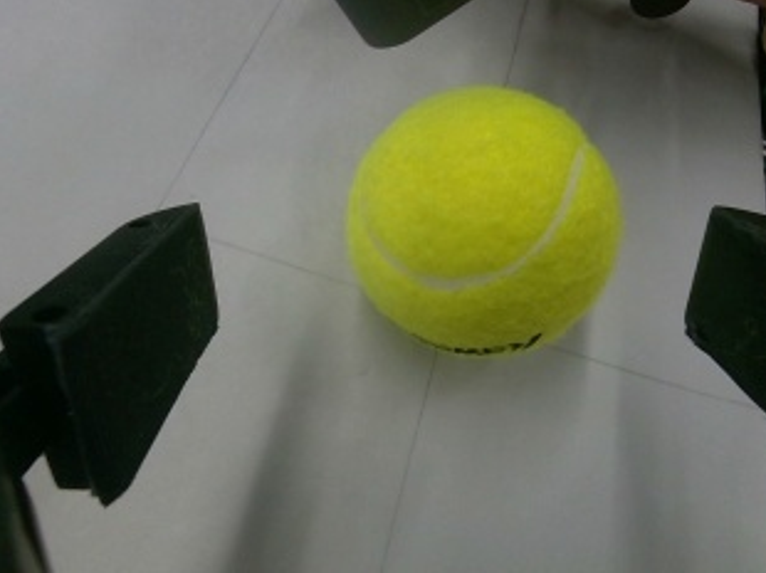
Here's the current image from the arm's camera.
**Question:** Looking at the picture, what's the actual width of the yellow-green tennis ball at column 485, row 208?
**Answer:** about 6.2 centimeters

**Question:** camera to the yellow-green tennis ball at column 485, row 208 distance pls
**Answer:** about 10.7 centimeters

